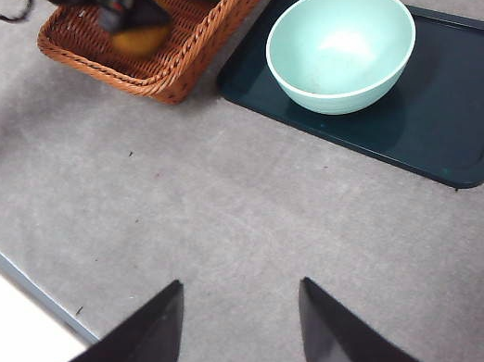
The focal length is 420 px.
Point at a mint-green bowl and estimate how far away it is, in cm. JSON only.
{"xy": [339, 46], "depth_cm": 40.1}
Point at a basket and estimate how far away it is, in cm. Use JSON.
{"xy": [71, 39], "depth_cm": 47.7}
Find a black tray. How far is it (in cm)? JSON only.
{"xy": [442, 125], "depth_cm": 35.2}
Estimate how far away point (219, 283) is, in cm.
34.5
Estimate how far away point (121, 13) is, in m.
0.402
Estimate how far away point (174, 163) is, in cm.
41.0
